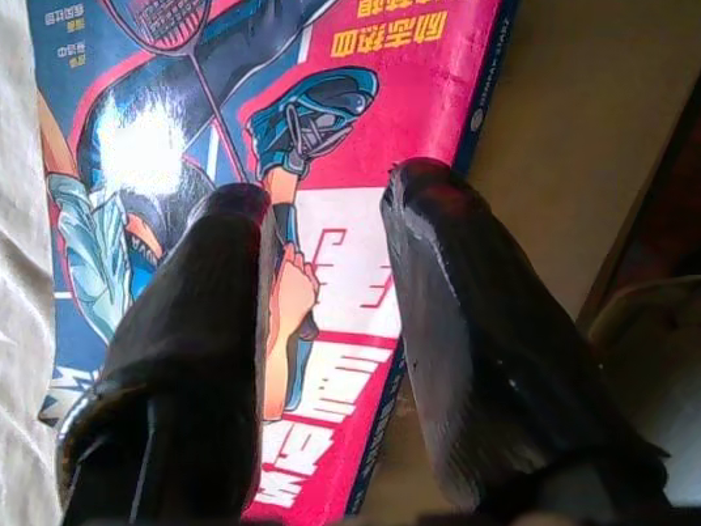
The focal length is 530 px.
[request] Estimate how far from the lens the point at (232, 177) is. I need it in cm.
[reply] Somewhere near 14.7 centimeters.
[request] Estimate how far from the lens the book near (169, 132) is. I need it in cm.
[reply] Somewhere near 15.4 centimeters.
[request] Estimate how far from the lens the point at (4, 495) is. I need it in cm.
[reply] Somewhere near 26.6 centimeters.
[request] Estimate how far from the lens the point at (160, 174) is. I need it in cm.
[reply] Somewhere near 16.1 centimeters.
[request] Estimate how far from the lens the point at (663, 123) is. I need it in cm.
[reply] Somewhere near 13.2 centimeters.
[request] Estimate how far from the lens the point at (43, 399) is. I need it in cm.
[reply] Somewhere near 22.1 centimeters.
